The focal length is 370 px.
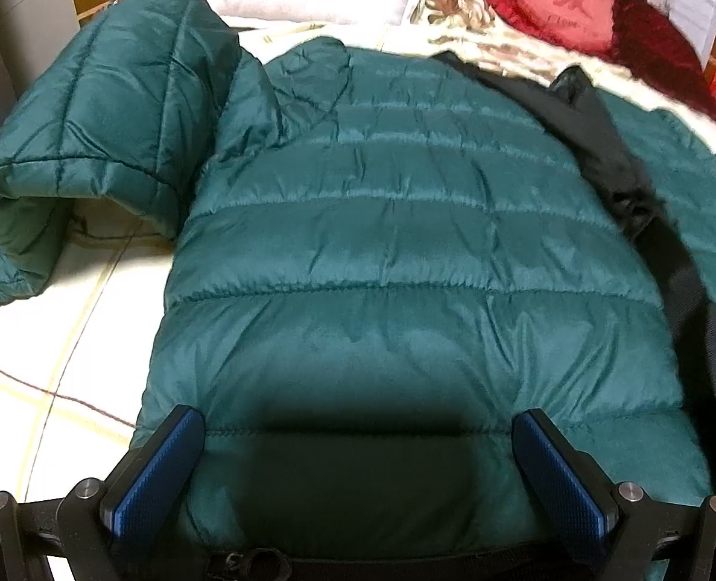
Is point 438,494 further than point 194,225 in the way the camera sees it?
No

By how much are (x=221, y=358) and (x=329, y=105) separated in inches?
6.88

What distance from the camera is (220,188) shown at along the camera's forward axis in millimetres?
156

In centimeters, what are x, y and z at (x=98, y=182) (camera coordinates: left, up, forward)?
(9.6, 4.2, 10.9)

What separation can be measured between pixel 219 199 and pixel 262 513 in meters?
0.126

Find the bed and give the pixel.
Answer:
(2, 400)

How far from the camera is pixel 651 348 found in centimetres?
10.5

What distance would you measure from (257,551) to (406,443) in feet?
0.163

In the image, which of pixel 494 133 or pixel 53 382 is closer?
pixel 53 382

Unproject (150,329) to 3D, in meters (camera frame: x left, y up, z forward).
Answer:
(0.089, -0.016, 0.142)

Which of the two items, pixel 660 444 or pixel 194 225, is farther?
pixel 194 225

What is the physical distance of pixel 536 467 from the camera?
8.2 cm

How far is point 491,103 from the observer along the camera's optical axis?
22.2 cm

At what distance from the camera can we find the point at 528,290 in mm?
122

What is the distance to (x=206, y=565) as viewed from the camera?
0.236ft

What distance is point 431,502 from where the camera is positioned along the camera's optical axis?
8.4cm

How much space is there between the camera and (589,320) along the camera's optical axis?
0.113m

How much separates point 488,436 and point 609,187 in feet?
0.501
